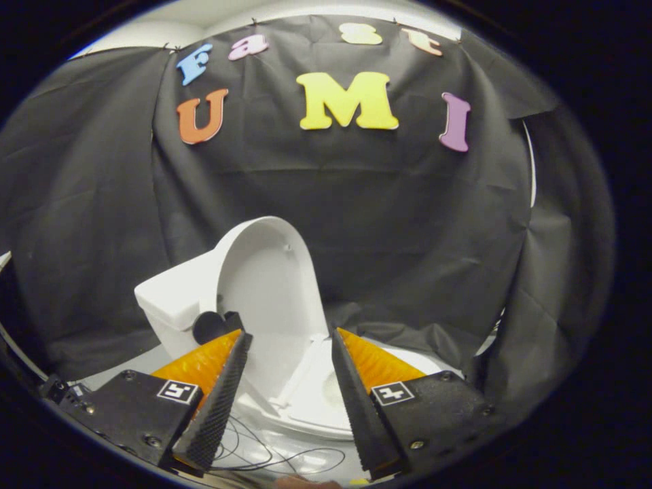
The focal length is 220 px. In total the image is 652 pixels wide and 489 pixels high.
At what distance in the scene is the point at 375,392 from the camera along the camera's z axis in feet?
0.233

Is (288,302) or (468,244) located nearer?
(288,302)

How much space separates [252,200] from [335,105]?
630mm

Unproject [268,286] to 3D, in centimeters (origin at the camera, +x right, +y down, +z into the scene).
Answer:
(-11.3, 9.7, 41.8)

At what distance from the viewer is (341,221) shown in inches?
38.68

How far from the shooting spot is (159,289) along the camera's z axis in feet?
0.754

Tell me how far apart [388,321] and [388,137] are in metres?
1.096

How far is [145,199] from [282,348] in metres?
1.141

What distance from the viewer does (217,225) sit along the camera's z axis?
1002mm

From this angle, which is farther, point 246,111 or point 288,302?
point 246,111

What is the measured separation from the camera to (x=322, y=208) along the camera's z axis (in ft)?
3.176

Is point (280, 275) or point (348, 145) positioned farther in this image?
point (348, 145)

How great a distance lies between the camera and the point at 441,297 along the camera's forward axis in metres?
0.999

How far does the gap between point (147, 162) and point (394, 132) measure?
1277 mm

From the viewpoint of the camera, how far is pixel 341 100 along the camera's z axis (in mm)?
701

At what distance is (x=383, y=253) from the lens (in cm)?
102.5

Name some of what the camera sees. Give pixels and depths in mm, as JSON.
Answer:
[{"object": "white tank", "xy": [173, 299], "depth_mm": 215}]

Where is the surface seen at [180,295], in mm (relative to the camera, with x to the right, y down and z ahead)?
(-181, 75, 226)
